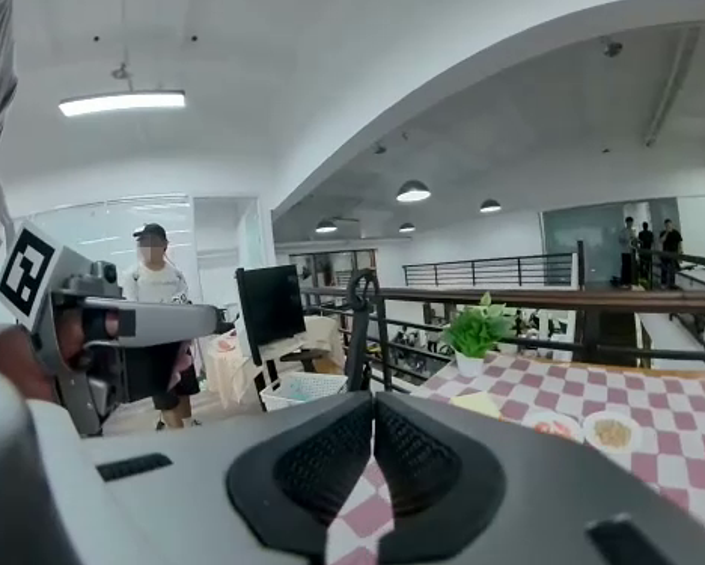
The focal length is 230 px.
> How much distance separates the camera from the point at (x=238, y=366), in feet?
Roughly 4ft.
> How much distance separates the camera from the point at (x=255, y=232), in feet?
Roughly 11ft.
